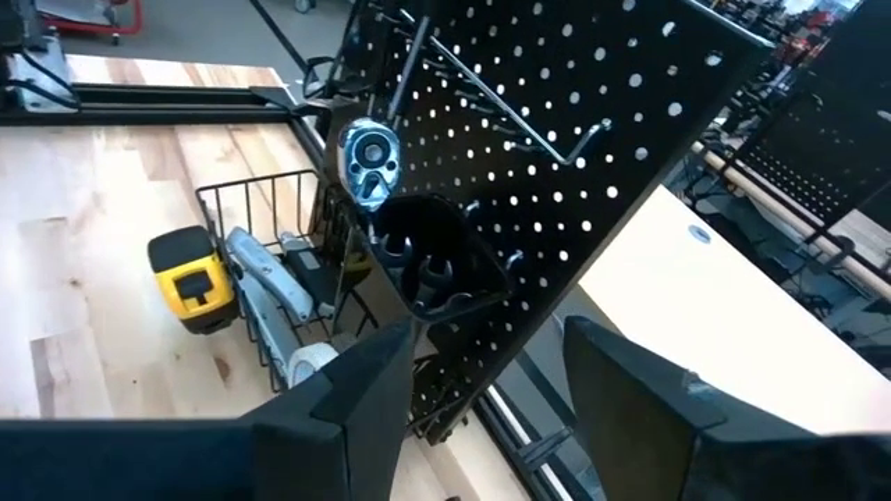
Looking down the gripper's axis, how far ahead of the tips is the grey utility knife at <280, 280> (centimeters)? Round it. Return JSON.
Answer:
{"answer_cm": 33}
Give the lateral move that would center the gripper on the grey utility knife at <280, 280>. Give it in centimeters. Round it. Return JSON. Count left as positive.
Answer:
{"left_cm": 18}
